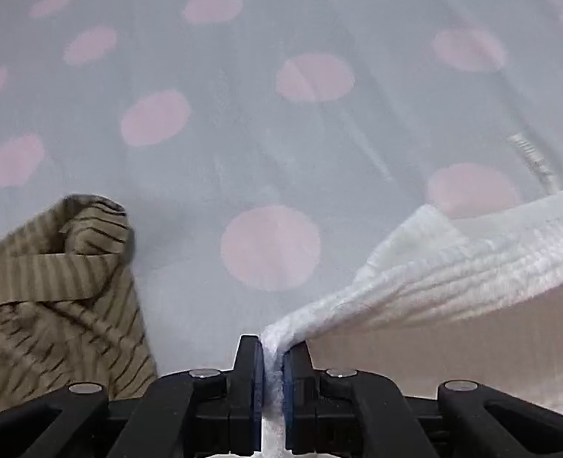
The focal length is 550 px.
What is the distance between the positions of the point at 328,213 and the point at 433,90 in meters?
0.149

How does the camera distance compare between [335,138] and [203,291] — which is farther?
[335,138]

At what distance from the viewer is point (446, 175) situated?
37.4 centimetres

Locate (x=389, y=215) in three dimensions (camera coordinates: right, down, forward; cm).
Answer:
(7.1, -0.9, 36.1)

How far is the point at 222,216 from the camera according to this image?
392 mm

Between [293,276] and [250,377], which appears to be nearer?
[250,377]

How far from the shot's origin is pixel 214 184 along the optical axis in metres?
0.411

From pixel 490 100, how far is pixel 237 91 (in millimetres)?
215

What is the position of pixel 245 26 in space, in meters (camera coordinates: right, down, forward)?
(-0.035, -0.204, 0.531)

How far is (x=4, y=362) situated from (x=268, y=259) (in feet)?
0.613

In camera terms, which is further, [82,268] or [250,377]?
[82,268]

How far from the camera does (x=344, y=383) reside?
4.14 inches

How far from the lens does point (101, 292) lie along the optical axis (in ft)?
1.184

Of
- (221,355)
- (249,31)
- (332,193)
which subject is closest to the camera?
(221,355)

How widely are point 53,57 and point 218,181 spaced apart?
32.0 cm

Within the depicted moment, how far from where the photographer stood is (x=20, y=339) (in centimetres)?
32.5

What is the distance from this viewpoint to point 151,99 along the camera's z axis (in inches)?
19.21

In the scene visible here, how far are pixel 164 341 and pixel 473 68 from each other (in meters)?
0.332

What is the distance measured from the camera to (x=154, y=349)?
0.340 m

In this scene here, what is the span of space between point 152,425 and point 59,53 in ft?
1.968

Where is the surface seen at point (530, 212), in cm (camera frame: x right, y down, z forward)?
(16.6, -1.0, 34.1)

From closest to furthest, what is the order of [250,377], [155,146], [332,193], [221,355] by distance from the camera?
[250,377]
[221,355]
[332,193]
[155,146]

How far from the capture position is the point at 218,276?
0.363 meters
